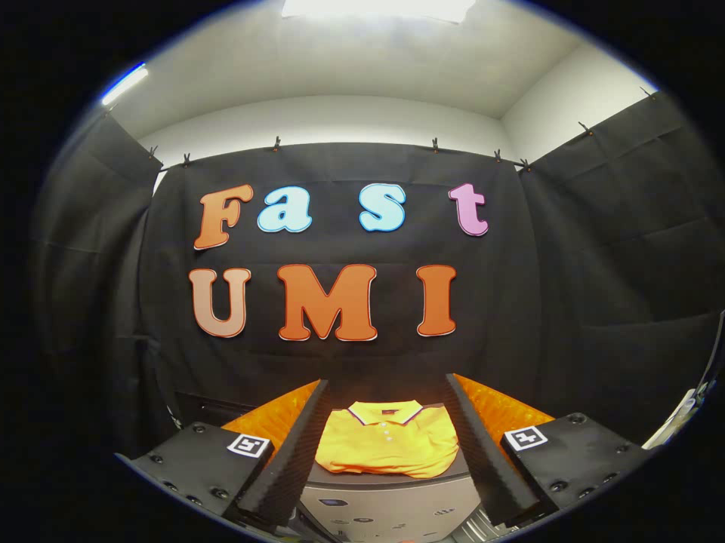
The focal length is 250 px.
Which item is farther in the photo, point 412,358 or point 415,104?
point 415,104

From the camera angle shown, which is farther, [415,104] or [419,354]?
[415,104]

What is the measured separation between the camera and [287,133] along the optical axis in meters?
1.66

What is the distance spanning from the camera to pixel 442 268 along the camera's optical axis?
105.4 cm

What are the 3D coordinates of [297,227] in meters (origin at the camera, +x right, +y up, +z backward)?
(-0.292, 0.228, -1.073)

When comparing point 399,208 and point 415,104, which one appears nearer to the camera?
point 399,208

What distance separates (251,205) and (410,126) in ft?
5.59

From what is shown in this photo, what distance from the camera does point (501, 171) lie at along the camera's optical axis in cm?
129.2

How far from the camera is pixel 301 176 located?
116.6 cm

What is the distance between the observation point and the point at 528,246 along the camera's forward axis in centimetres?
113.3

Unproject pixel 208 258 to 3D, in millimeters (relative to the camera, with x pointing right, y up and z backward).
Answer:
(-736, 79, -1012)

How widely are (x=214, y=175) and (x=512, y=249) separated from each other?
5.678 feet

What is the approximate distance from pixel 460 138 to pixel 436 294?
1978mm

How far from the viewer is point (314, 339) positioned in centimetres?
93.9

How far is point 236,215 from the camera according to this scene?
108.0 cm

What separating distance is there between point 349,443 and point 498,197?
1469mm

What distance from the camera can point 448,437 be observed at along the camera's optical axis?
1.070ft
